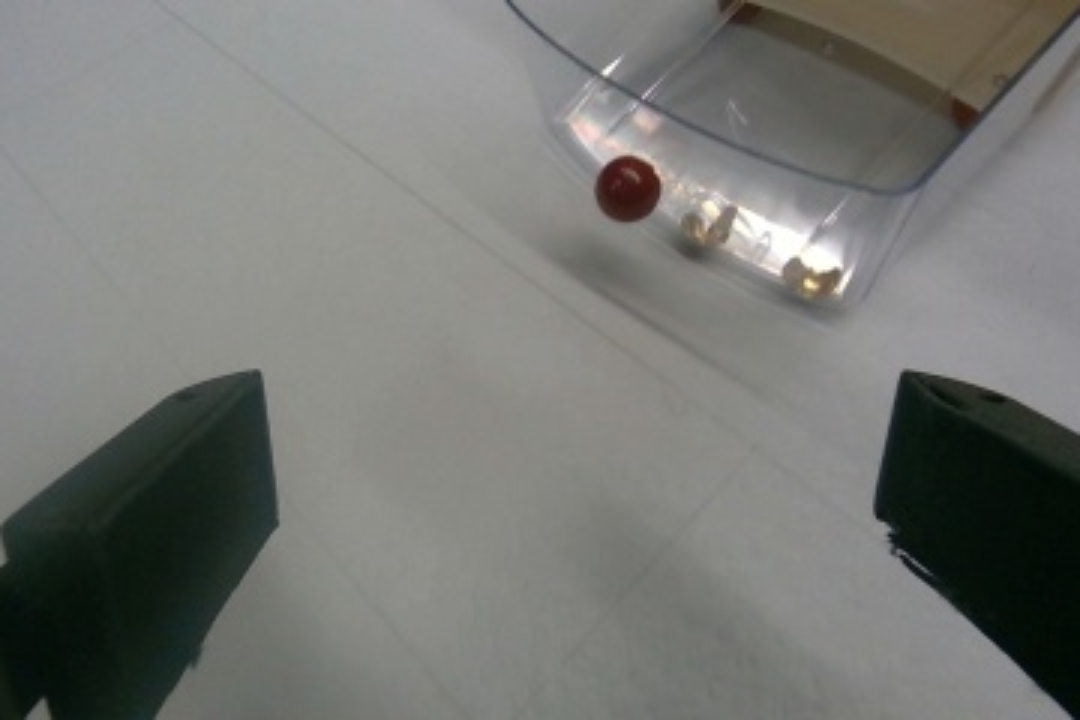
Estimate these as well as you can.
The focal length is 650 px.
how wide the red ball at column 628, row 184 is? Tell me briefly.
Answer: Approximately 16 mm.
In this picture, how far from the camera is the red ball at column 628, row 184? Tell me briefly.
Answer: About 167 mm from the camera.
